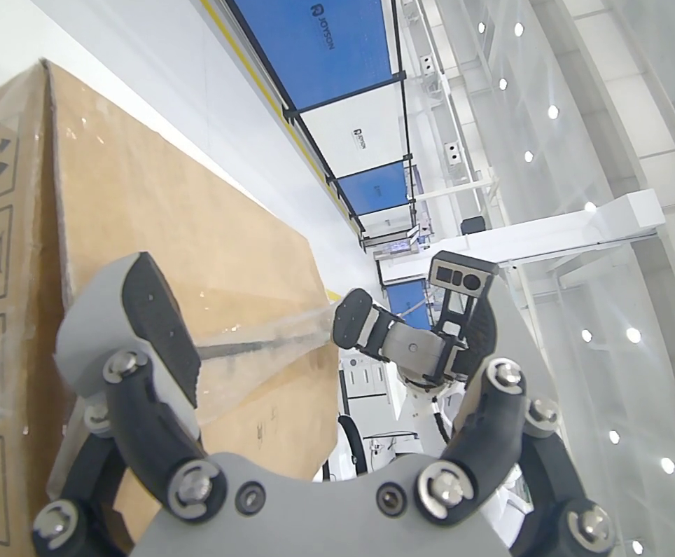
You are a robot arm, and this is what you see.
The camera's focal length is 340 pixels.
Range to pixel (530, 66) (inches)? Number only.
200.8
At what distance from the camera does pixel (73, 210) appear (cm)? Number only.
11.1
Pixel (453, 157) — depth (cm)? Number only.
631.9
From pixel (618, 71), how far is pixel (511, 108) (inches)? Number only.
81.1
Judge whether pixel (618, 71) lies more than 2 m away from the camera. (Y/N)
Y
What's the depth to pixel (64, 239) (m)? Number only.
0.106
